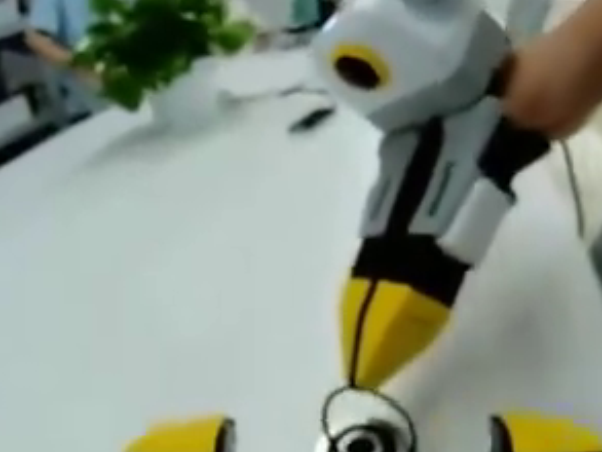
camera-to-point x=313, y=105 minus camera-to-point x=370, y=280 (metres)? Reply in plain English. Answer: Roughly 0.607 m farther from the camera.
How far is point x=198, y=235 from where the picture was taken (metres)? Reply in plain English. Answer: Somewhere near 0.415 m.
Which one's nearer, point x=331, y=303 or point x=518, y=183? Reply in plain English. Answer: Point x=331, y=303 is nearer.
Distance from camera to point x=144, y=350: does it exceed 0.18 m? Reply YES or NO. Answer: YES
